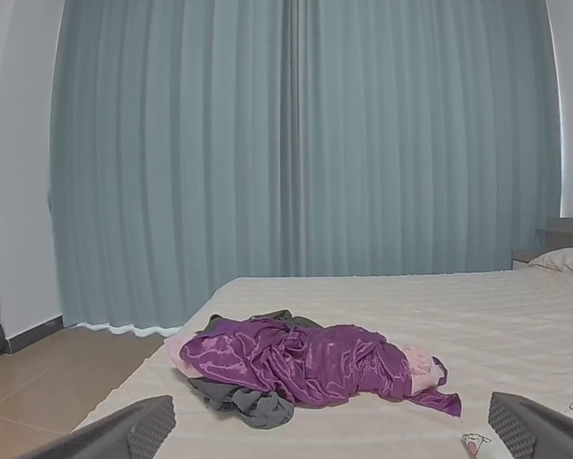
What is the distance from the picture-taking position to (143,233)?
1967 mm

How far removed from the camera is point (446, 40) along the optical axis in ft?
5.665

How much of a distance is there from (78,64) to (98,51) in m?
0.162

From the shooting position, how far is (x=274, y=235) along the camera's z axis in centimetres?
188.3

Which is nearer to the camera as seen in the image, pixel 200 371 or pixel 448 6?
pixel 200 371

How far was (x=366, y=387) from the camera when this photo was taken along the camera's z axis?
552mm

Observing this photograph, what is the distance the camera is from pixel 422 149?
1792 millimetres

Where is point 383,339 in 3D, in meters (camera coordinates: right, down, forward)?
(0.193, 0.224, 0.643)

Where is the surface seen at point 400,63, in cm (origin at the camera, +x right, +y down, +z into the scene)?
(64.1, -97.5, 176.6)

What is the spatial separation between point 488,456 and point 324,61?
1.932 meters

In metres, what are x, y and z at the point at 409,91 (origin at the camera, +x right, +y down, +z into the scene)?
(0.695, -0.800, 1.773)

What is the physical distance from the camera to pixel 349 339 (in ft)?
2.096

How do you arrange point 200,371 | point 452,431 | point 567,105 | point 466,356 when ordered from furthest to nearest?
point 567,105 → point 466,356 → point 200,371 → point 452,431

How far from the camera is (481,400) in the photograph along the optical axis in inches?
18.78

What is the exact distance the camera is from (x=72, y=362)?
153.1cm

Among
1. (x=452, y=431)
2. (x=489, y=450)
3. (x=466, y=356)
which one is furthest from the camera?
(x=466, y=356)

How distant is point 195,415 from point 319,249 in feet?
4.645

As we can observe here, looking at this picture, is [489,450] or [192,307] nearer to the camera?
[489,450]

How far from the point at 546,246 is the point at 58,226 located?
123.43 inches

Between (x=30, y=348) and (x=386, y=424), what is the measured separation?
2071 mm

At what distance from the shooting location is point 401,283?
138.0 centimetres

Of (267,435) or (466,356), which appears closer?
(267,435)

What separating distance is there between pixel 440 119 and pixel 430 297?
1165 mm
